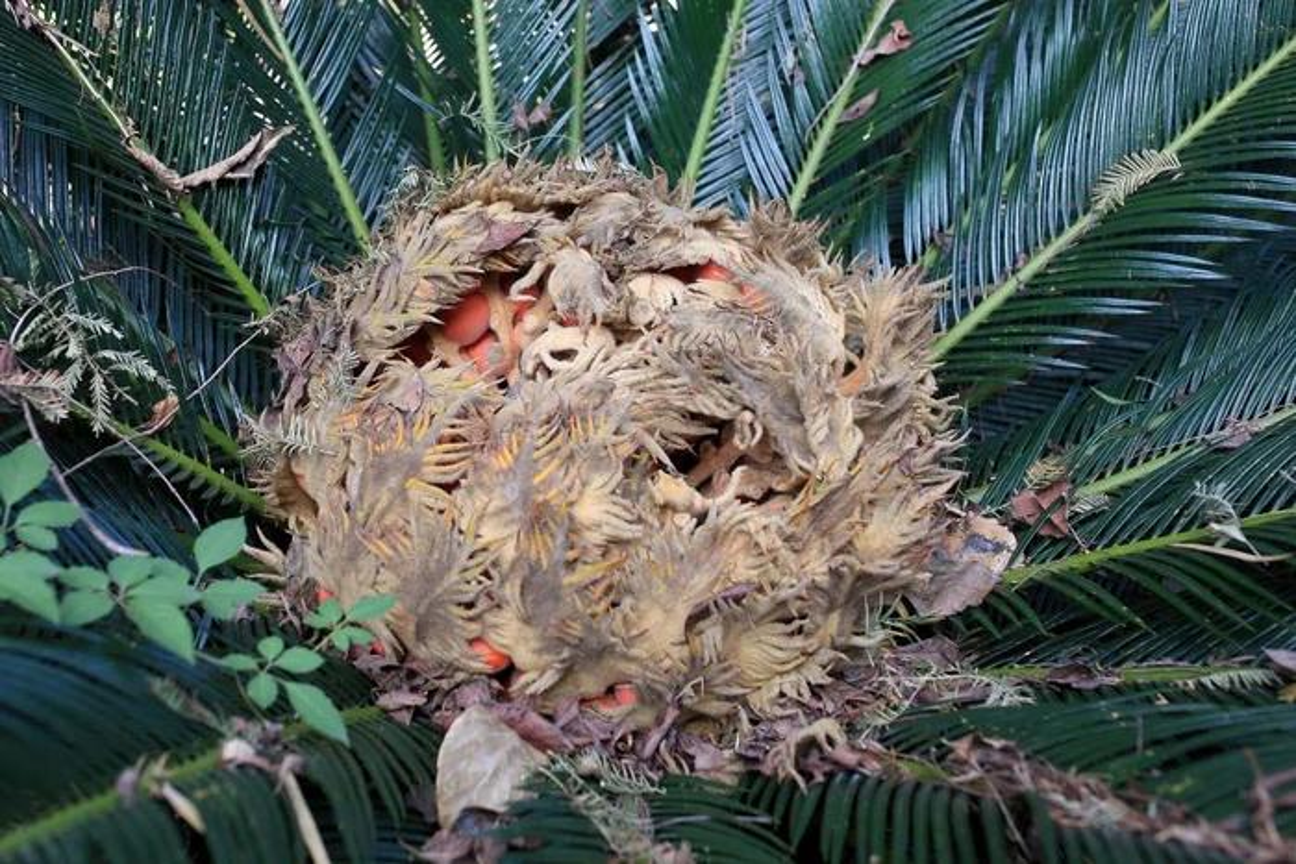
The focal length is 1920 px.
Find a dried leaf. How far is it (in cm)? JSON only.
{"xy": [219, 169], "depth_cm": 118.9}
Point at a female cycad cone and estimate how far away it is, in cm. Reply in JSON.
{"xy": [611, 446], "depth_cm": 102.9}
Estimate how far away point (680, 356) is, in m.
1.063
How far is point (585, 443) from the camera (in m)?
1.023
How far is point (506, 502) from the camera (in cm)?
100.6
